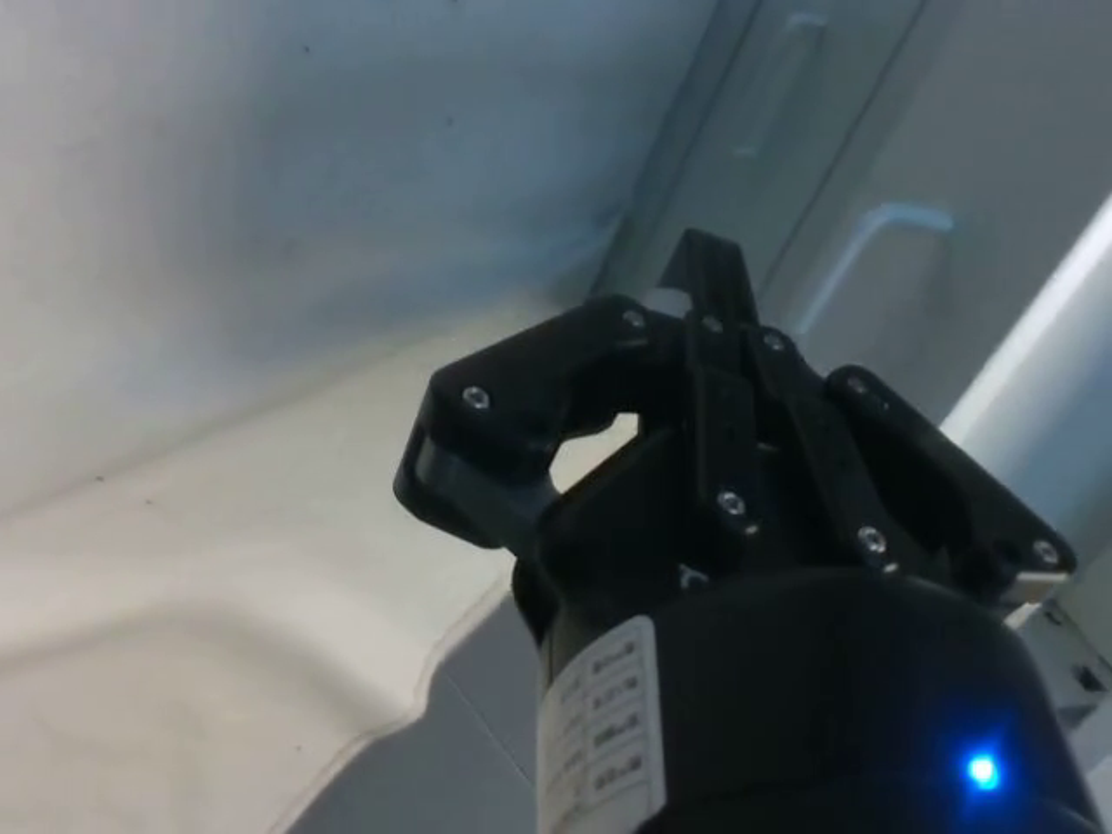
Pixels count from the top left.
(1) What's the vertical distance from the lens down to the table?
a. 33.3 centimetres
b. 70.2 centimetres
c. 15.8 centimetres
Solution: a. 33.3 centimetres
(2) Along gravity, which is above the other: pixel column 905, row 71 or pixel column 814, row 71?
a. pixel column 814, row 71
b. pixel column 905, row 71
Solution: b. pixel column 905, row 71
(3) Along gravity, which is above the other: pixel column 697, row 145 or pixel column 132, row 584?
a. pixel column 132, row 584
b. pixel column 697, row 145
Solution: b. pixel column 697, row 145
